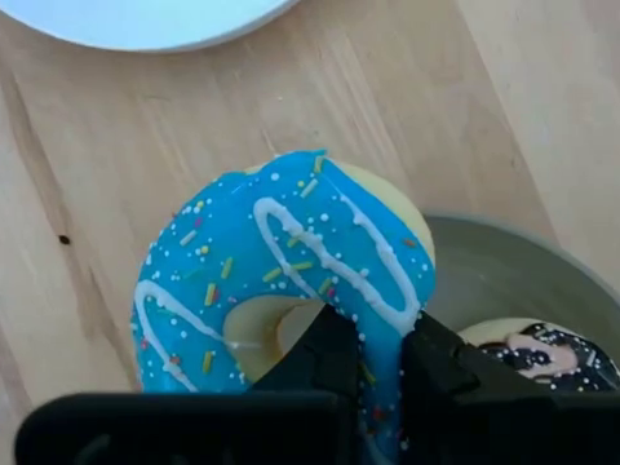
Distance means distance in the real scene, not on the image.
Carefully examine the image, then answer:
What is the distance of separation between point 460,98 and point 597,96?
0.056 meters

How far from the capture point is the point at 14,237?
0.186 m

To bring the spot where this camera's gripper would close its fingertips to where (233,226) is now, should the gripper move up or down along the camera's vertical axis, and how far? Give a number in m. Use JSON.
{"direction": "up", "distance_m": 0.020}

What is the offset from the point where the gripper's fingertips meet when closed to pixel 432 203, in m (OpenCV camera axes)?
(0.035, -0.031, 0.062)

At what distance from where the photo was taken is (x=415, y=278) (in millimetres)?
80

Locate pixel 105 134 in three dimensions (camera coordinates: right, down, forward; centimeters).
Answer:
(-8.8, -4.2, 18.3)

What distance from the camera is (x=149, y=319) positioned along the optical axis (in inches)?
3.66

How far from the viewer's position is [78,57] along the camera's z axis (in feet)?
0.604

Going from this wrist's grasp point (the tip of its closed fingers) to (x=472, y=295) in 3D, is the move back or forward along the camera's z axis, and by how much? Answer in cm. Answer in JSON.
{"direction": "forward", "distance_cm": 5.8}

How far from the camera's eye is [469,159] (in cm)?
16.9

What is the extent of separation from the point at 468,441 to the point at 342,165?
55mm

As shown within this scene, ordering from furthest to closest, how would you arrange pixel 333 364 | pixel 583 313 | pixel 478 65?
pixel 478 65 → pixel 583 313 → pixel 333 364

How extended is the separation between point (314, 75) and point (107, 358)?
0.150 meters

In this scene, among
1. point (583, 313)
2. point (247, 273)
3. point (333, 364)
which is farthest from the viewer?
point (583, 313)

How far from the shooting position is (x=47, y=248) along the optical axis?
185 millimetres

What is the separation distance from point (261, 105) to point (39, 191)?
104 mm

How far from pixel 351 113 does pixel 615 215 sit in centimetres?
11.6

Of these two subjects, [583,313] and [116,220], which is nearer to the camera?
[583,313]

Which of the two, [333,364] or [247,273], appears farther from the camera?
[247,273]

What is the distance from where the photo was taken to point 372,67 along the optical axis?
0.567 feet

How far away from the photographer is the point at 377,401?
7.9 centimetres

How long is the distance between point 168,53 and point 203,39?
2.8 centimetres

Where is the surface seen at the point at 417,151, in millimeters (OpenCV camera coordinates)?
(45, -33, 171)

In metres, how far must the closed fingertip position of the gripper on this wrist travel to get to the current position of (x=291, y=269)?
0.032

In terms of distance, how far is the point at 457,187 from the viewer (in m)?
0.170

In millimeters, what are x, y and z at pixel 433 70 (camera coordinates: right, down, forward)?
(51, -67, 171)

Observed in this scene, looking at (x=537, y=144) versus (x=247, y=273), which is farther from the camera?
(x=537, y=144)
